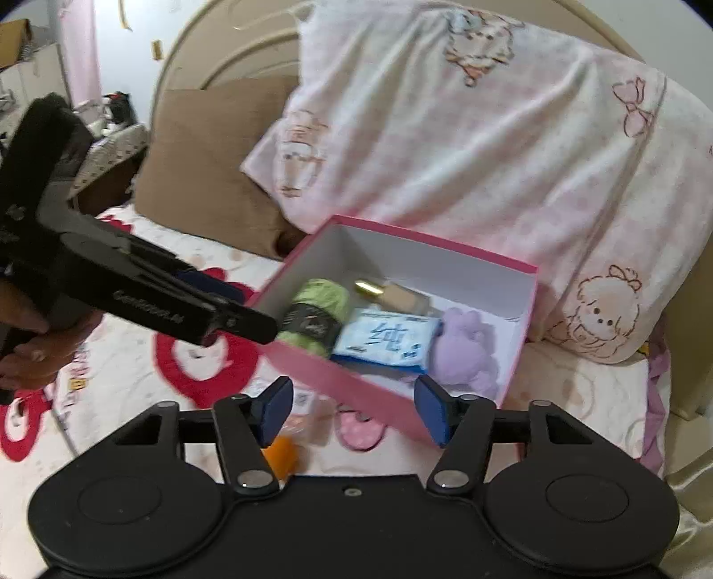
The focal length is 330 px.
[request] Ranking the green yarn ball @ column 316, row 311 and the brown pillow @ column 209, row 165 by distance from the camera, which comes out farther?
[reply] the brown pillow
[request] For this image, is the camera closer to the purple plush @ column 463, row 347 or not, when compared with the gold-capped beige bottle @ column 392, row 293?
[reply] yes
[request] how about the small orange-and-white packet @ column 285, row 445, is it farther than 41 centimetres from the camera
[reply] no
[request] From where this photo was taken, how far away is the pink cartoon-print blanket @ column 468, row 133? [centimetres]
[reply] approximately 29.7 centimetres
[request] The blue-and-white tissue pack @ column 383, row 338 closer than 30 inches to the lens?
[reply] yes
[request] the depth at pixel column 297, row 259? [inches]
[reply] approximately 15.2 inches
